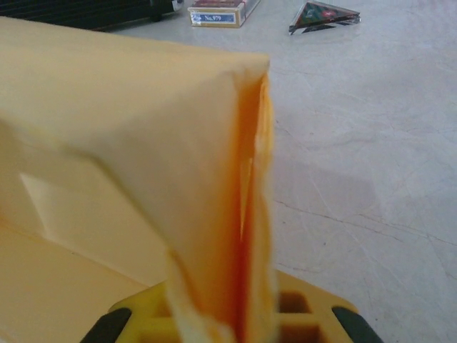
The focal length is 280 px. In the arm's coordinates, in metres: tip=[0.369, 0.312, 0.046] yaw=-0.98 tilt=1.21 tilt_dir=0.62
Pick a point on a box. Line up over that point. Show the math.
Box: at (210, 13)
Where the gripper would land: (237, 308)
Error right in the image ≈ -0.017 m
Error up in the image ≈ 0.291 m
Image right, in the arm's axes = (cos(yaw), sin(yaw)) = (cos(-0.98), sin(-0.98)) = (0.557, -0.830)
Image up, in the arm's axes = (-sin(yaw), cos(yaw)) = (0.830, 0.557)
Move = error right × image right + error up × image up = -0.017 × (0.557, -0.830) + 0.291 × (0.830, 0.557) = (0.232, 0.176) m
New position = tip + move = (0.369, 0.312) + (0.232, 0.176) = (0.601, 0.488) m
Distance to move = √(0.232² + 0.176²) = 0.291 m
Lined up to begin with (within 0.02 m)? 0.291 ≥ 0.02, so no
